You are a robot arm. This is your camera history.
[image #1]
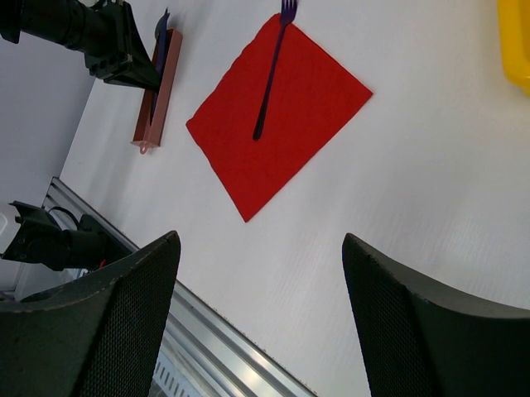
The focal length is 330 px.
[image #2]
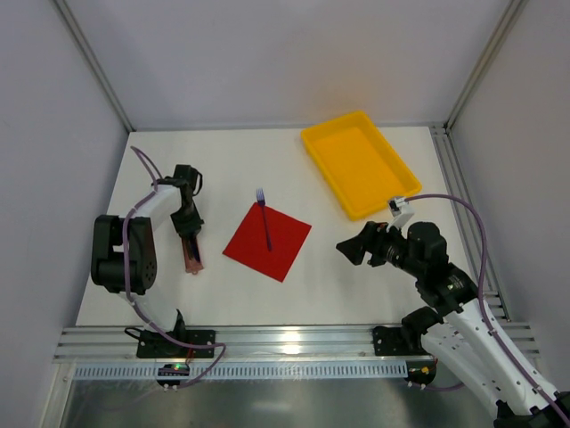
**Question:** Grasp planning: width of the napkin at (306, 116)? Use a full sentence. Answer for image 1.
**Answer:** Side to side, the width of the napkin at (306, 116) is about 201 millimeters.

